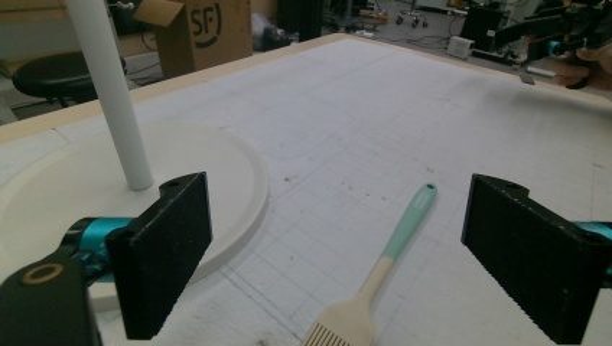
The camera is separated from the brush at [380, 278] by 21.1 cm.
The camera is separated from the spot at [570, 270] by 6.3 cm.
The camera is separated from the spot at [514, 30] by 46.7 cm.
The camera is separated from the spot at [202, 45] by 172.9 cm.
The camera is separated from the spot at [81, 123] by 34.8 cm.
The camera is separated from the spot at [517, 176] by 31.9 cm.
